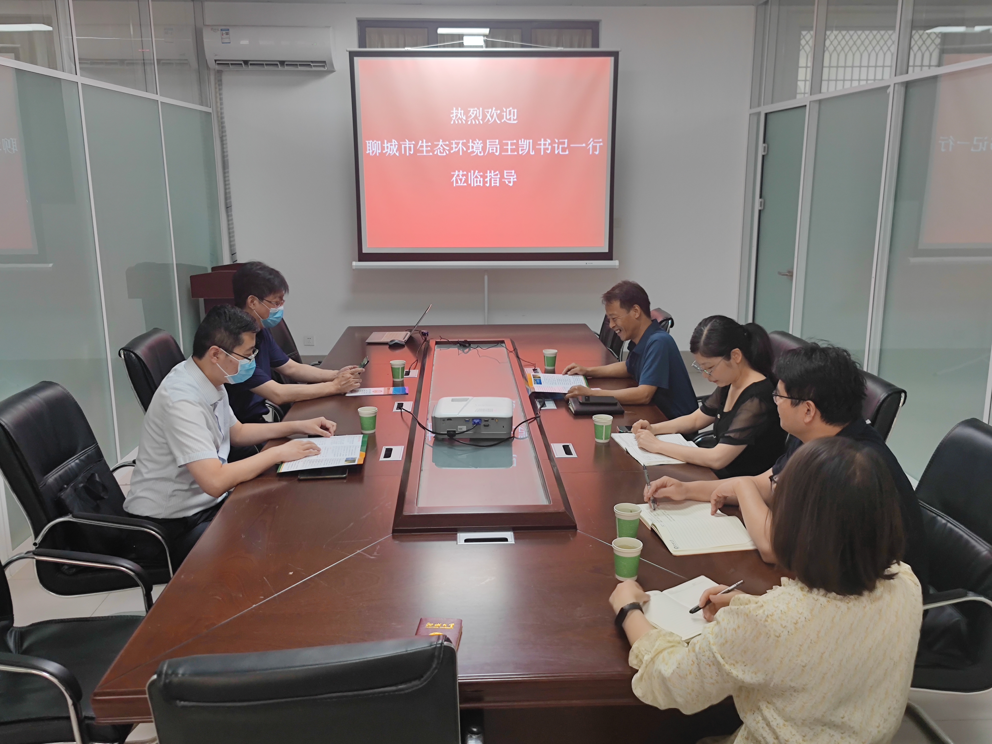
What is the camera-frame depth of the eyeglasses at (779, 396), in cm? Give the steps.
Opposite edges: (772, 392), (804, 401)
Actual span across the view ≈ 8.6 cm
Apparent span = √((804 − 772)² + (401 − 392)²) = 33 px
Focal length ≈ 1090 px
Distance from the camera = focal length × actual span / apparent span = 1090 × 8.6 / 33 = 284.1 cm
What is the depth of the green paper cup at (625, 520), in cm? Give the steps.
Opposite edges: (627, 503), (627, 537)
Actual span across the view ≈ 8.8 cm
Apparent span = 537 − 503 = 34 px
Distance from the camera = focal length × actual span / apparent span = 1090 × 8.8 / 34 = 282.1 cm
